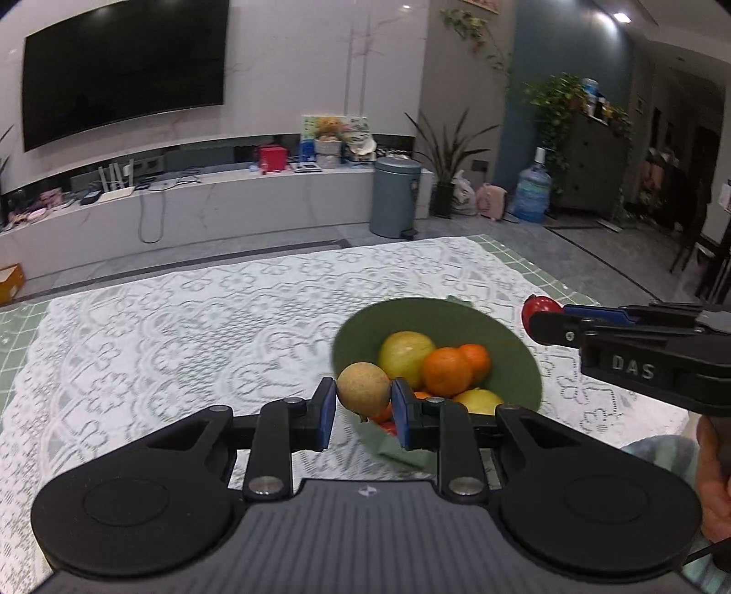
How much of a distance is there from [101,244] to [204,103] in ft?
2.943

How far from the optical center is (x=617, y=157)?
8.267 feet

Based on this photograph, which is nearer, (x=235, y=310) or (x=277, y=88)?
(x=235, y=310)

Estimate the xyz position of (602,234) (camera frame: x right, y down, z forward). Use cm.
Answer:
(210.0, -63.0, 246.8)

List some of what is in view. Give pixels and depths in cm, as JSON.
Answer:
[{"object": "round tan fruit", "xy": [364, 389], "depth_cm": 14.4}, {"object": "yellow-green apple", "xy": [406, 359], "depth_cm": 33.5}, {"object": "green bowl", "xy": [365, 329], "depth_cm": 35.3}, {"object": "yellow fruit", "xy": [478, 401], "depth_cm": 28.7}, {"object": "bench", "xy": [289, 199], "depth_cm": 170.4}]

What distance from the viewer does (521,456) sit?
69mm

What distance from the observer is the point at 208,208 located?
5.036 feet

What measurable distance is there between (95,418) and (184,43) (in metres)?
1.778

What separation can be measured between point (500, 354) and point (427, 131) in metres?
2.076

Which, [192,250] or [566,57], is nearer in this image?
[192,250]

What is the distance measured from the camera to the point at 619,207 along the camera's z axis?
291.3cm

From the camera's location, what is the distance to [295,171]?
1.685m

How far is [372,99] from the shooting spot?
5.941 feet

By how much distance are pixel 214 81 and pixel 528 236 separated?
213.2cm

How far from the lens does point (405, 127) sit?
6.520 feet

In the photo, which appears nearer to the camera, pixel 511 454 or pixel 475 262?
pixel 511 454

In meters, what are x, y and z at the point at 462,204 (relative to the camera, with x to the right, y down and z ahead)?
(0.650, -0.688, 2.209)

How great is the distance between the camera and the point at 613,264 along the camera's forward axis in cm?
193.0
